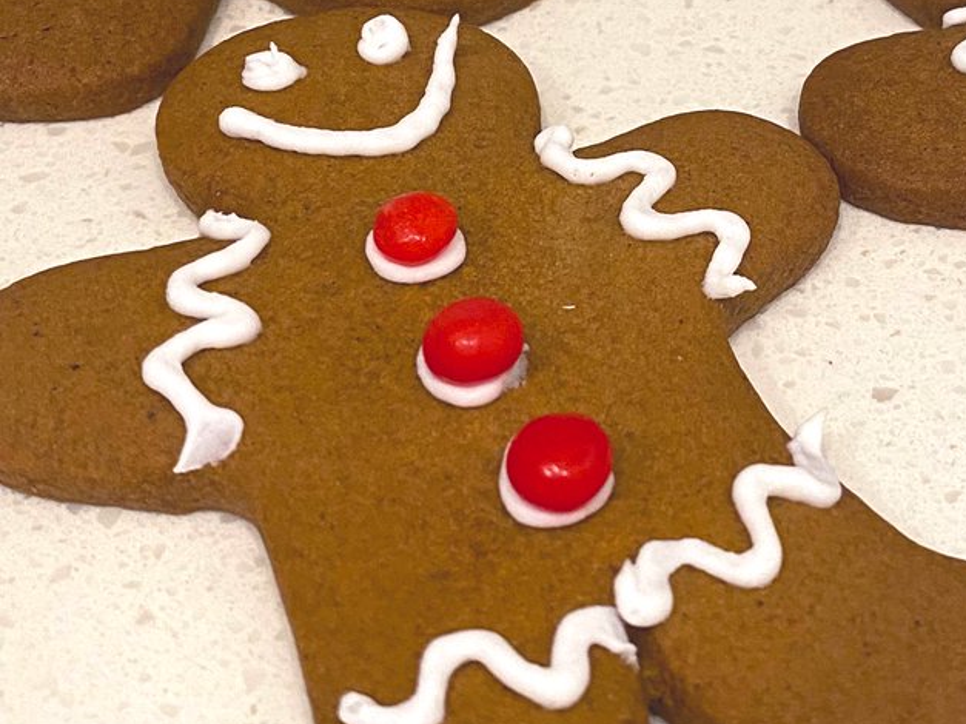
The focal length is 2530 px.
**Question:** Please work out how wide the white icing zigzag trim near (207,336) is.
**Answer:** ~0.8 cm

